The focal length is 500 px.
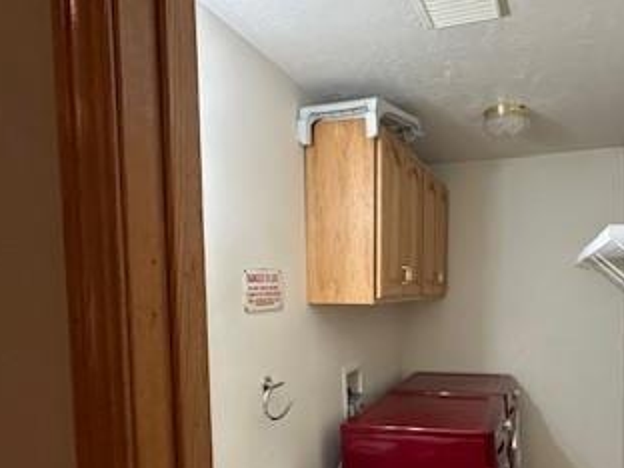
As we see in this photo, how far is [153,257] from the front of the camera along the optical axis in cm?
54

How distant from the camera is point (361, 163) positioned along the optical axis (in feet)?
6.87

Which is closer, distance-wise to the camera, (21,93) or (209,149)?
(21,93)

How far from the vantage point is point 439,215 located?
3.06 m

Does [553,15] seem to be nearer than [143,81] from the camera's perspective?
No

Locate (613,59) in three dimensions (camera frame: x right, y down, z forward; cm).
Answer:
(110, -63, 180)

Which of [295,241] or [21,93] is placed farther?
[295,241]

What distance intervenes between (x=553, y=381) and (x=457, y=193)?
4.56 ft

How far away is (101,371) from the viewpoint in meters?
0.50

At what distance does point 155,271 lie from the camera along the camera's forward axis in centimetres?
54

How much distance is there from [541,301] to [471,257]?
54 centimetres

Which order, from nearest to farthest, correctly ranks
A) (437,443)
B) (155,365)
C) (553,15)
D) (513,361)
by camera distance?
1. (155,365)
2. (553,15)
3. (437,443)
4. (513,361)

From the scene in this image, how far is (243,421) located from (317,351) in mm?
604

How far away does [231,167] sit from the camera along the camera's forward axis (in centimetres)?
173

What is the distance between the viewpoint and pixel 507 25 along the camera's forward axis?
5.37 ft

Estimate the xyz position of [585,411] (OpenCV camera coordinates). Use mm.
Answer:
(1735, 1119, 2824)

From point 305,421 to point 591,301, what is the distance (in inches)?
79.0

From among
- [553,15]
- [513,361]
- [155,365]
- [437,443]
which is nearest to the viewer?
[155,365]

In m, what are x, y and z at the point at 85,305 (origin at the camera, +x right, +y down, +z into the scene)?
(-0.21, 0.07, 0.52)

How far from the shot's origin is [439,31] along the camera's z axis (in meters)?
1.70

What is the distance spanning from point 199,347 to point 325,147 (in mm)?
1662

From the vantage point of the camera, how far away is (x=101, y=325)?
506 millimetres

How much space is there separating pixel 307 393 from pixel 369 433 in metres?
0.31
